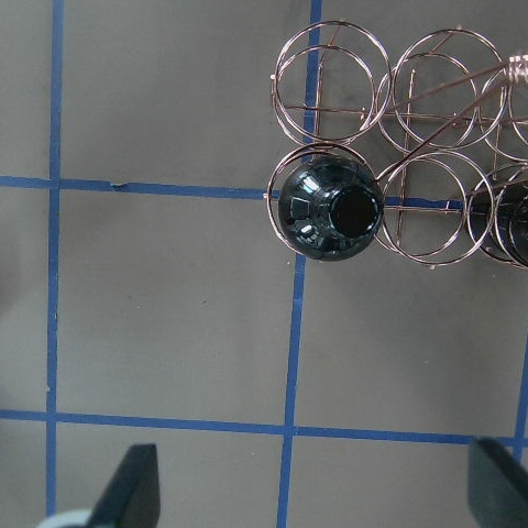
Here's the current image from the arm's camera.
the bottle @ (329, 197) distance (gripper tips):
5 inches.
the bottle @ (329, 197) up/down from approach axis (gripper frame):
3 inches up.
